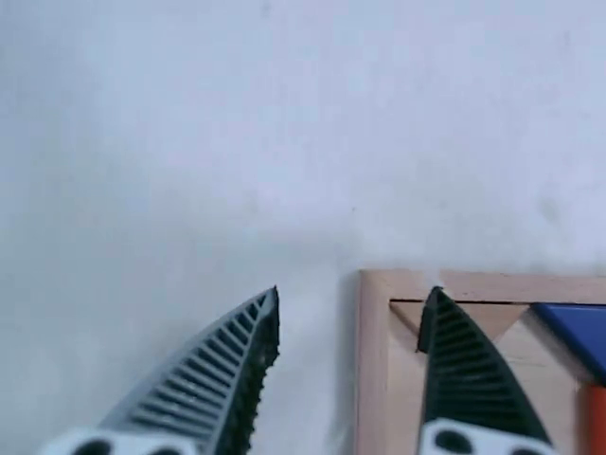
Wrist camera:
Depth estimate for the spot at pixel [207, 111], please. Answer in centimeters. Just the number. 15.9
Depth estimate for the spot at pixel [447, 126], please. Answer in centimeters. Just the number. 16.4
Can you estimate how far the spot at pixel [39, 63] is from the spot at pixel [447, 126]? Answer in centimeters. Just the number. 15.4
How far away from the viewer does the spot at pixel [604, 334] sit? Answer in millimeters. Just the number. 147
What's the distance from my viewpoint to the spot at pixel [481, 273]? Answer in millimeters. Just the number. 150
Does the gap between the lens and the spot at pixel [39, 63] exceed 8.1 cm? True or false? True.
